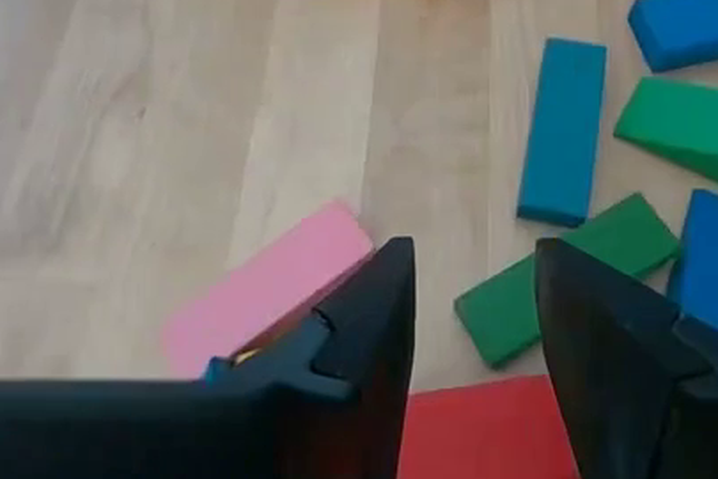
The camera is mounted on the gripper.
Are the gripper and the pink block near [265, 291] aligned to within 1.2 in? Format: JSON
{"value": false}
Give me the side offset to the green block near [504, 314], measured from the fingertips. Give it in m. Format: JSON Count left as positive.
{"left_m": -0.017}
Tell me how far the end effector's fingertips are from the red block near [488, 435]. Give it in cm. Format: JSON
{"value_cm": 7.9}
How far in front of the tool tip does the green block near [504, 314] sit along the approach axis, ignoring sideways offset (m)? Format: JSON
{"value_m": 0.060}
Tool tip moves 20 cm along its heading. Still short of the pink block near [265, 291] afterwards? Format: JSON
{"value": false}
